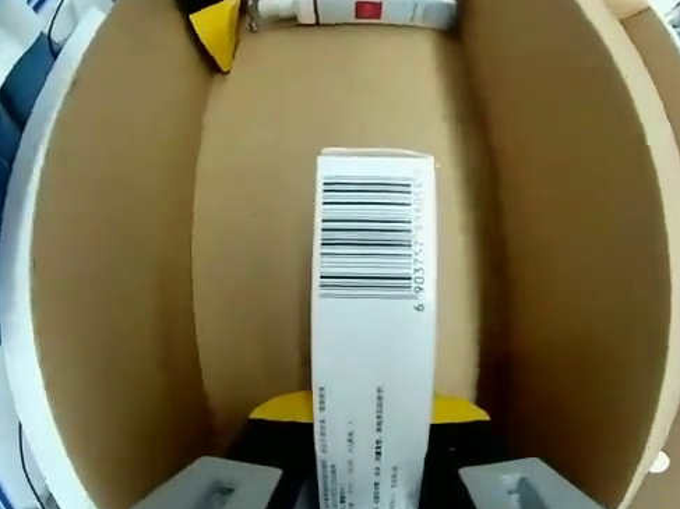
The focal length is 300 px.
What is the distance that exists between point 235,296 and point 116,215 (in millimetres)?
63

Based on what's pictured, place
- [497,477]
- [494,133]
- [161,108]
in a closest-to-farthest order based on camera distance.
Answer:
1. [497,477]
2. [161,108]
3. [494,133]

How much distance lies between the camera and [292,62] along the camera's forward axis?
134 mm

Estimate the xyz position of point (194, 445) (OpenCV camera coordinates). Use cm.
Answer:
(-6.8, 8.6, 10.2)

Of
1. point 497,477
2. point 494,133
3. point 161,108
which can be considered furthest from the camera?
point 494,133

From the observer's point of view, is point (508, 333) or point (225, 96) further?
point (225, 96)

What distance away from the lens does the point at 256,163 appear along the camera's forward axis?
129 millimetres

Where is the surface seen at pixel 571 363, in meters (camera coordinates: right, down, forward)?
(0.075, 0.035, 0.069)

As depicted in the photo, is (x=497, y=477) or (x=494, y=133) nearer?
(x=497, y=477)

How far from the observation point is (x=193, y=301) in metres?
0.124

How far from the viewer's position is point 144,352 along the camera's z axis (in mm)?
84

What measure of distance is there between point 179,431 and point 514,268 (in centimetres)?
15.8

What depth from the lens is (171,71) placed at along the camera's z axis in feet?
0.311

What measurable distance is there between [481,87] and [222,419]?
0.687ft

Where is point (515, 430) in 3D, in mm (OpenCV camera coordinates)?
(75, 76, 94)

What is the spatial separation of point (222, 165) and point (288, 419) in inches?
4.48

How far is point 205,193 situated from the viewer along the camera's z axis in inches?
5.08

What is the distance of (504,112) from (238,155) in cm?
12.5

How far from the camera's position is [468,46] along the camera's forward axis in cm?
12.4

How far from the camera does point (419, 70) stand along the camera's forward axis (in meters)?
0.130

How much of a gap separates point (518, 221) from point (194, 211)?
14.5 cm

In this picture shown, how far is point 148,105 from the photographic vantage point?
0.085 m

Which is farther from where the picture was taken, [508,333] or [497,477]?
[508,333]
